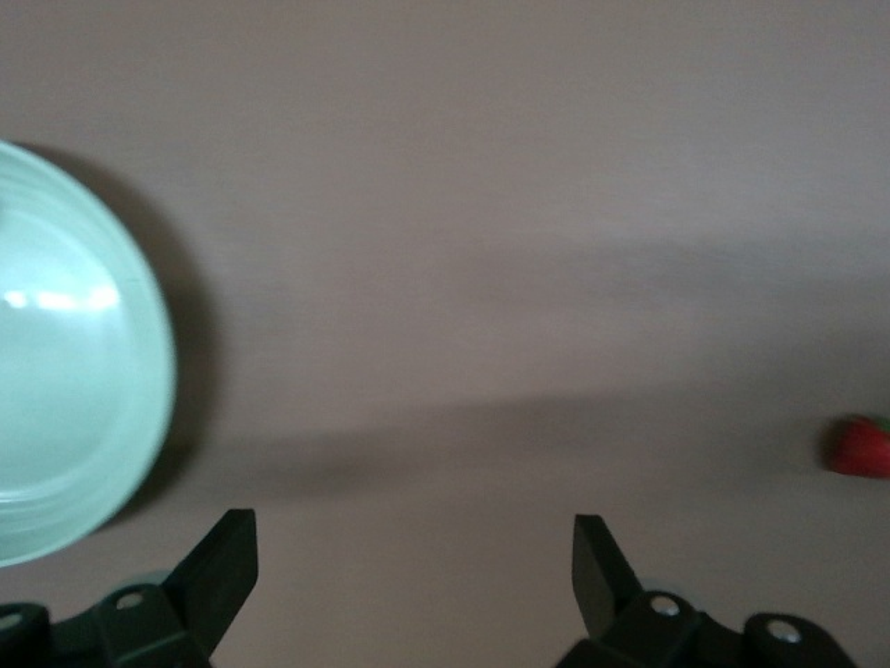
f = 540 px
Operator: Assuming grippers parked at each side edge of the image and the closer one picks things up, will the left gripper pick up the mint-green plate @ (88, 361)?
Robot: yes
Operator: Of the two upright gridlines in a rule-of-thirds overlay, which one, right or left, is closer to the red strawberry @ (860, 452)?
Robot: right
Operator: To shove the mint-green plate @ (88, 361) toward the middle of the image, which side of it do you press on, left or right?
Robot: left
